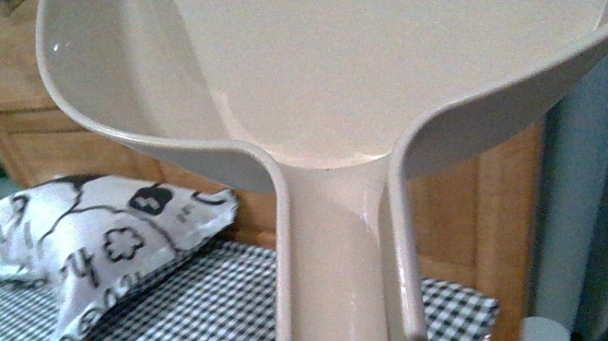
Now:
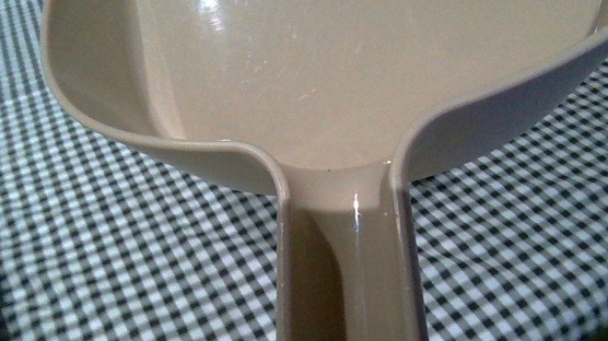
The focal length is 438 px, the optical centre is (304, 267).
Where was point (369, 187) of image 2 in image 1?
moved
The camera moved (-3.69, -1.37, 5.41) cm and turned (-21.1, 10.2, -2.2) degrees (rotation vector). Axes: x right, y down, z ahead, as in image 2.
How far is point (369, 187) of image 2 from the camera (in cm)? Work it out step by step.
Match in image 1: it moved, so can't triangulate
Depth: about 10.5 cm
